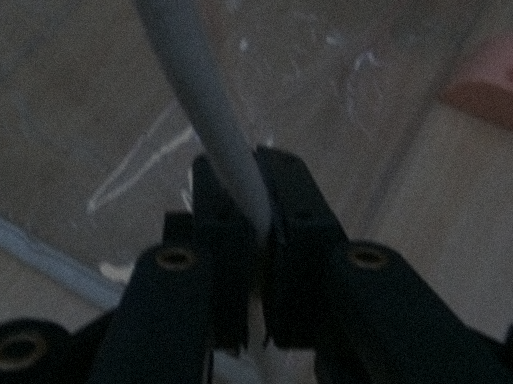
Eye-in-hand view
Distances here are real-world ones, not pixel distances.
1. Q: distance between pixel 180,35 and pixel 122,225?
Approx. 122 millimetres.
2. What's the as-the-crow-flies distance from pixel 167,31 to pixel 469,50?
Approx. 185 millimetres.
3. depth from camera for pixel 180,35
Approx. 66 millimetres.
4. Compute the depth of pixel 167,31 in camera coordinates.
Approx. 66 millimetres.
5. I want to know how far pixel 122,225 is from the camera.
Approx. 175 millimetres.
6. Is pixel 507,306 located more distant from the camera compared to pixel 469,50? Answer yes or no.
No.
